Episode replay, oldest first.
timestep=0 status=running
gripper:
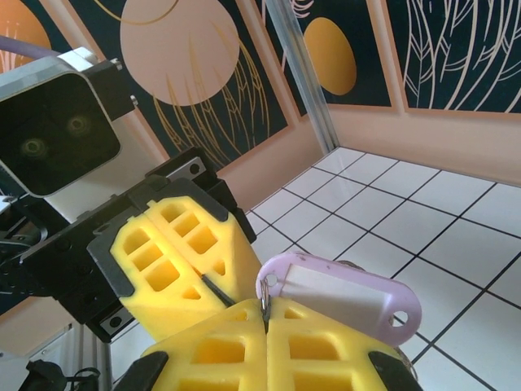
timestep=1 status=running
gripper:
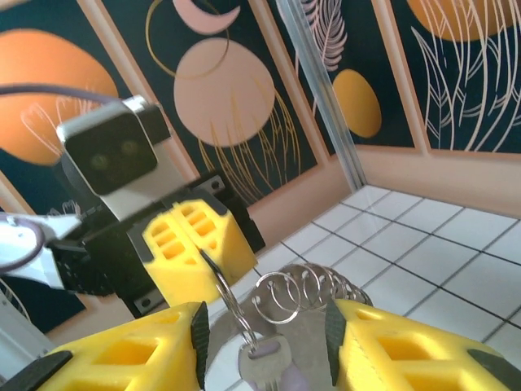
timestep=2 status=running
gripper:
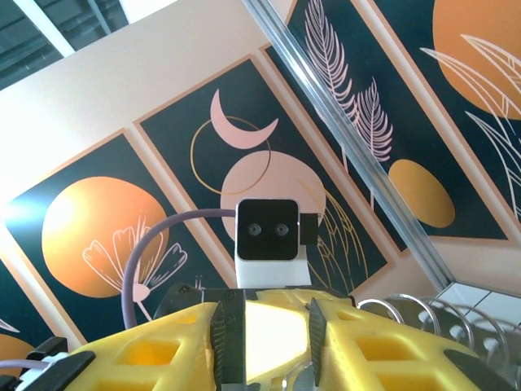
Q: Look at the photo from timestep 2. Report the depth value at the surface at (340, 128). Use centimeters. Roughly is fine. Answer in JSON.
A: {"answer_cm": 78}
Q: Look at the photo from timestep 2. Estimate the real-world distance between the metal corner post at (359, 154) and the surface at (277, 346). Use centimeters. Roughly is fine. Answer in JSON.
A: {"answer_cm": 72}
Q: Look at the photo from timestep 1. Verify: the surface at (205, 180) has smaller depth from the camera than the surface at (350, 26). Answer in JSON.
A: {"answer": true}
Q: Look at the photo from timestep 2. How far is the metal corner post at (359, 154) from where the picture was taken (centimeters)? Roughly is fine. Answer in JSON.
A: {"answer_cm": 79}
